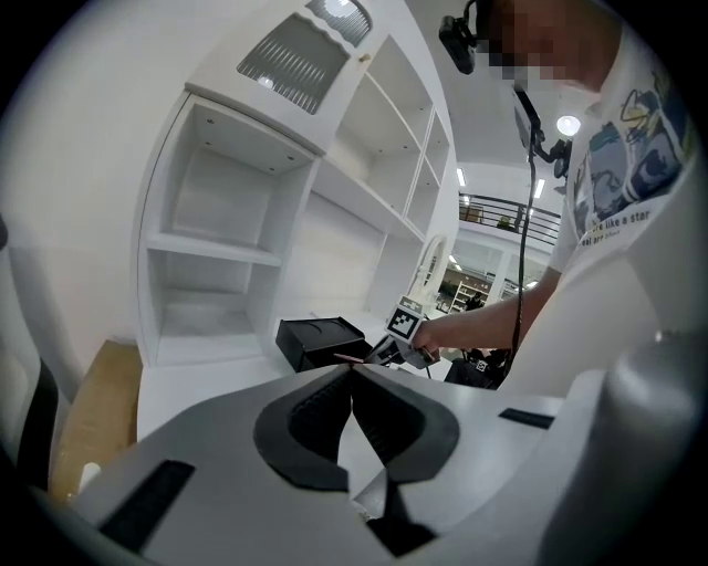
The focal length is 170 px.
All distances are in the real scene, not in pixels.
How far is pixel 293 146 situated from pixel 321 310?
66.3cm

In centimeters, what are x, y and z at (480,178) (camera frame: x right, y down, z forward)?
(342.1, -281.8, 334.8)

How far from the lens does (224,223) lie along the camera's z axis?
39.6cm

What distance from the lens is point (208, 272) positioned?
411 mm

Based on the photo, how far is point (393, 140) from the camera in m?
0.54

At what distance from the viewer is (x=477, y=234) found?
3309mm

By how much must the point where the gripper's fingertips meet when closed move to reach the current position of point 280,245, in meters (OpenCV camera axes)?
(-0.169, -0.140, 0.246)

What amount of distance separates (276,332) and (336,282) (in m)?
0.38

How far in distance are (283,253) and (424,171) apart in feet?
2.47

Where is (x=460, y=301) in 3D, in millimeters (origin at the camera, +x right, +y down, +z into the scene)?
(3241, 510, 4453)

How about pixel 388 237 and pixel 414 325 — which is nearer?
pixel 414 325

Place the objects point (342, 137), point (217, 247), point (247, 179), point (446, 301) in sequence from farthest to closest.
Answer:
1. point (446, 301)
2. point (342, 137)
3. point (247, 179)
4. point (217, 247)

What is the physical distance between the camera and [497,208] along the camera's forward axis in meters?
3.12

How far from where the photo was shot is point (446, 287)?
15.581 feet

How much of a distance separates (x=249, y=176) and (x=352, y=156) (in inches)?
16.68

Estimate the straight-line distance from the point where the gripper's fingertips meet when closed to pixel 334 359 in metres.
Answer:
0.40

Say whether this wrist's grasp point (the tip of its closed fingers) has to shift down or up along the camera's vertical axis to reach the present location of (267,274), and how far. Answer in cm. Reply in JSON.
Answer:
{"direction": "up", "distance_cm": 7.7}

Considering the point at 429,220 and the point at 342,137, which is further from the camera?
the point at 429,220

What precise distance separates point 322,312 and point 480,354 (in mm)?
1436

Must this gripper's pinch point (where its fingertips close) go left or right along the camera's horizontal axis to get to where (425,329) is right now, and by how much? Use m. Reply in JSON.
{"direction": "right", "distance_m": 0.150}

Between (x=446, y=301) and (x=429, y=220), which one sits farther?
(x=446, y=301)

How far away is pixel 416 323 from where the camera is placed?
324 mm

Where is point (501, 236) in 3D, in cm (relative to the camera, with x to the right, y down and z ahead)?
(332.1, -107.2, 289.9)

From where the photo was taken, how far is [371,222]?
788mm

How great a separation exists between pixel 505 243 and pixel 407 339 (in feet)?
14.16

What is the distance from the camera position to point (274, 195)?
1.398 feet

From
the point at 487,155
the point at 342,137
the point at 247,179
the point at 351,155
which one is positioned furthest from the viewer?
the point at 487,155
